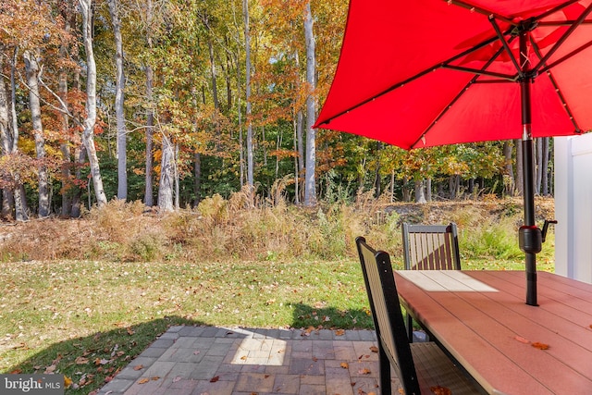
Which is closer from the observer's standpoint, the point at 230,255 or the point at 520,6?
the point at 520,6

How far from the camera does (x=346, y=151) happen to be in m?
13.1

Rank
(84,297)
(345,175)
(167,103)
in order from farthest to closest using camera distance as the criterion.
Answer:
(345,175) > (167,103) > (84,297)

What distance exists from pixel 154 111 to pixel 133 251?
19.3 feet

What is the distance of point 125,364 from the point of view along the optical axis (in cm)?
229

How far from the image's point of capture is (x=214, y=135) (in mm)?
13297

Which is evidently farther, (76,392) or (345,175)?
(345,175)

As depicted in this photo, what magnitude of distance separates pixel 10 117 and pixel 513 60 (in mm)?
16367

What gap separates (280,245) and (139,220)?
9.77 ft

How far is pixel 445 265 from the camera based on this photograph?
2406 millimetres

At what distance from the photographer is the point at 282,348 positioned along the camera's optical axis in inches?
97.2

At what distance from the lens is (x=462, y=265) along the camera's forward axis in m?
4.61

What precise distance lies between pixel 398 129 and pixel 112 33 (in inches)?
586

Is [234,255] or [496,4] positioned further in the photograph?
[234,255]

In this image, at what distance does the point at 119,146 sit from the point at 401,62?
36.7 feet

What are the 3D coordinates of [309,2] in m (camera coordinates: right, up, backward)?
(0.36, 5.27, -8.04)

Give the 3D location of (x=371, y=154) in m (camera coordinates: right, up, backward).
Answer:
(3.28, 1.85, -12.97)

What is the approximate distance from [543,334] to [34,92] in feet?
45.9

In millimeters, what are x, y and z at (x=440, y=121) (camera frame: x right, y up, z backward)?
(1037, 543, -2135)

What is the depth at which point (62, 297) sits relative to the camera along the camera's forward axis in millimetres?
3594

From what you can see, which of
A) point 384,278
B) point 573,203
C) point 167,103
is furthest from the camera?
point 167,103

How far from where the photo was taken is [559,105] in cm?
197

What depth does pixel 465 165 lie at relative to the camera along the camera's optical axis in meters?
8.45
